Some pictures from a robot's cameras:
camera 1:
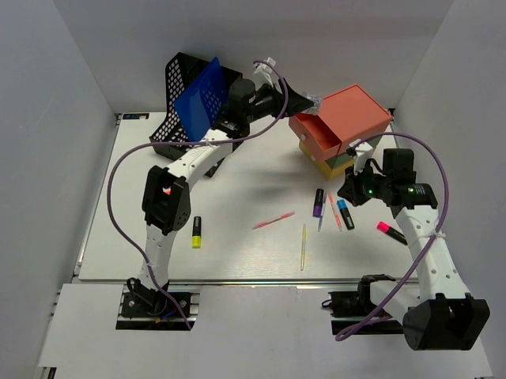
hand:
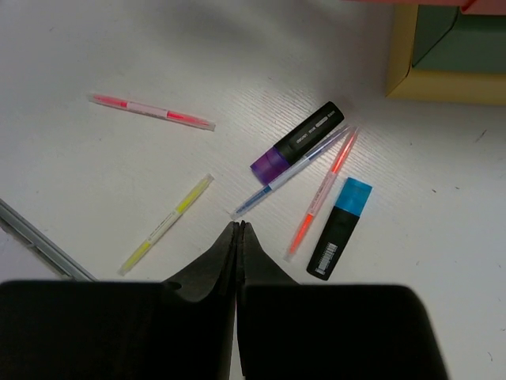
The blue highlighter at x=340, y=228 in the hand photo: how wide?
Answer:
2.7 cm
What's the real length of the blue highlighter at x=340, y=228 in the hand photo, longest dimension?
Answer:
10.5 cm
